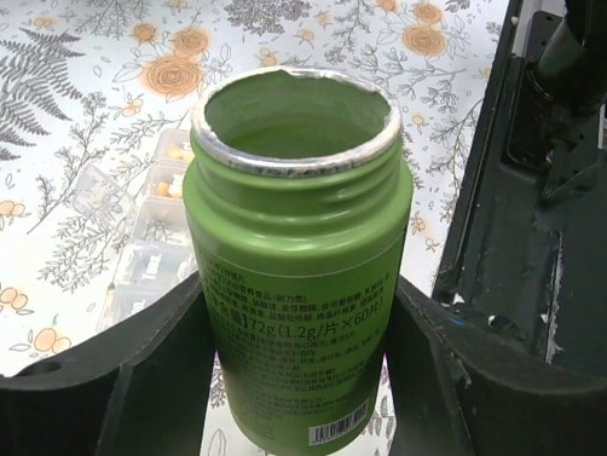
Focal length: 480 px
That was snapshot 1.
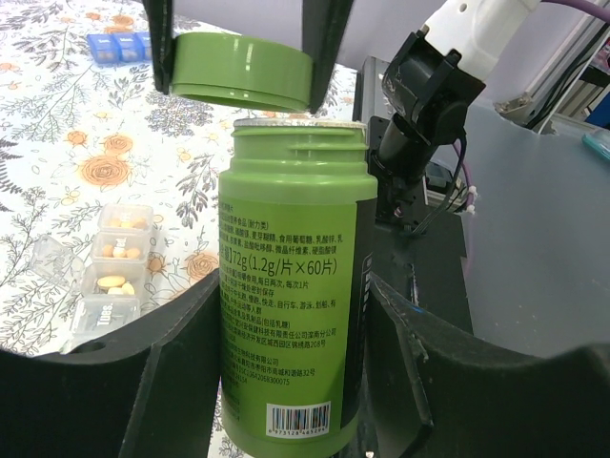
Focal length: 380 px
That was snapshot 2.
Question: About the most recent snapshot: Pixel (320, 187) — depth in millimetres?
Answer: 95 millimetres

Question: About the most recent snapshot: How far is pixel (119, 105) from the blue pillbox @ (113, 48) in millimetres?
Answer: 97 millimetres

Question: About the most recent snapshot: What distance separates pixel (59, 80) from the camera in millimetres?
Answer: 420 millimetres

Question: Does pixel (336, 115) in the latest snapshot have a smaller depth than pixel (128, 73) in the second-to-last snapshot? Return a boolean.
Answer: False

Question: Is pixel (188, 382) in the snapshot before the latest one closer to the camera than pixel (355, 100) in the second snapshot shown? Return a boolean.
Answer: True

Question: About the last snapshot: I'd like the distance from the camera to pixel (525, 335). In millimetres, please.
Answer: 347 millimetres

